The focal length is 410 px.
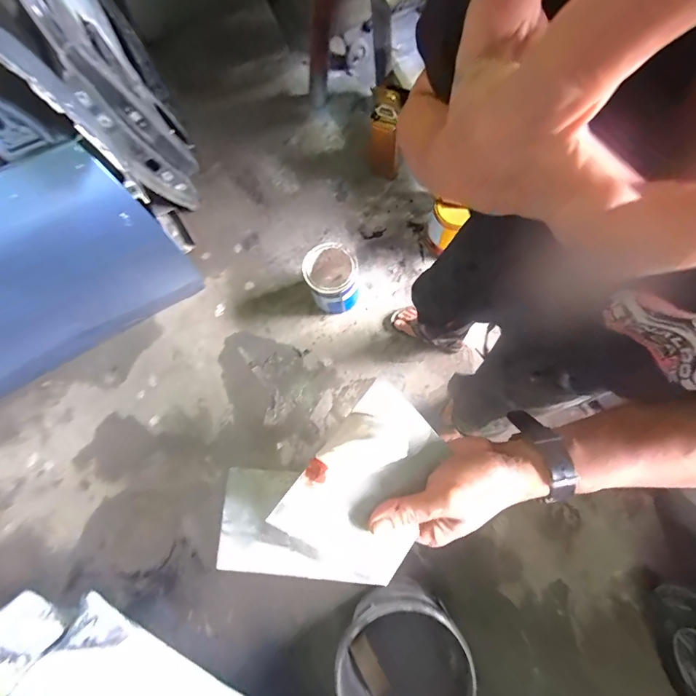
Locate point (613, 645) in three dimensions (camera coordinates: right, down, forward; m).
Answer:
(0.977, 1.095, 1.496)

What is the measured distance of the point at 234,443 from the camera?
1.401m

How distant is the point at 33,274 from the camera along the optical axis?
45.42 inches

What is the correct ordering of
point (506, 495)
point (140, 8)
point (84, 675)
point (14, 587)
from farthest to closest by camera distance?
point (140, 8), point (14, 587), point (84, 675), point (506, 495)

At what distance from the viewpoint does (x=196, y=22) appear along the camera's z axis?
1629 millimetres

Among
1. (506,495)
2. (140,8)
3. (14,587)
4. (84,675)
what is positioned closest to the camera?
(506,495)

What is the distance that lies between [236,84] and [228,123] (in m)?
0.198

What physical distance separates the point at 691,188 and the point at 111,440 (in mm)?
1637

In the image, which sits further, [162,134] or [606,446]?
[162,134]

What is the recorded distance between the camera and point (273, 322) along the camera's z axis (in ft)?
4.952

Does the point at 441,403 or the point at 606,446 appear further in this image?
the point at 441,403

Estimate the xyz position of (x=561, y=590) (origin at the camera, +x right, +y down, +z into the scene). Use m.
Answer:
(0.674, 0.763, 1.282)

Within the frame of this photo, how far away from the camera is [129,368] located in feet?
4.951

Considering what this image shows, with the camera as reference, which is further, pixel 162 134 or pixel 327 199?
pixel 327 199

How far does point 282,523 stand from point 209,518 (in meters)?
1.220

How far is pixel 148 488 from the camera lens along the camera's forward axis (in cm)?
135.8

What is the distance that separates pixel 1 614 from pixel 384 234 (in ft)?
5.010

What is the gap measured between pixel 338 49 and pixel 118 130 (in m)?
0.979

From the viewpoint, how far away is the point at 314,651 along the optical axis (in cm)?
137.9

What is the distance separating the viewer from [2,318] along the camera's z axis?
1180mm

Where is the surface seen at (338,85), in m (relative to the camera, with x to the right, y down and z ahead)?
(-0.039, -1.111, 1.721)

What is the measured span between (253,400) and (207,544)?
1.617 feet

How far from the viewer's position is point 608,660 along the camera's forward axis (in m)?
1.444
